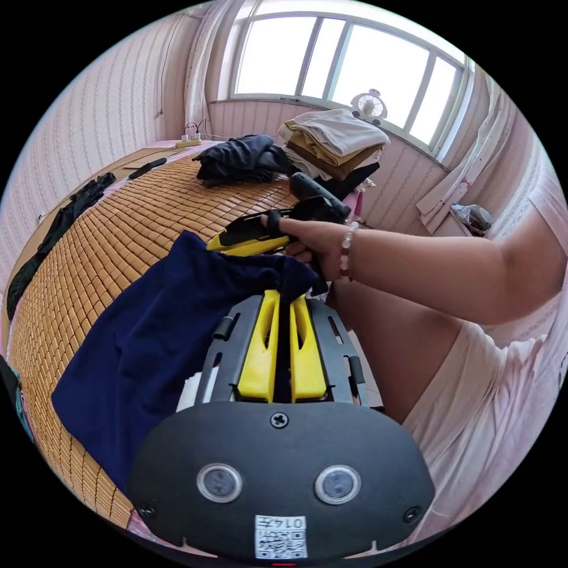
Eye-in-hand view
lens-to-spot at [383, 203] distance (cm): 121
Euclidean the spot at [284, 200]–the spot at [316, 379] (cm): 48
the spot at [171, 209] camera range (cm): 35
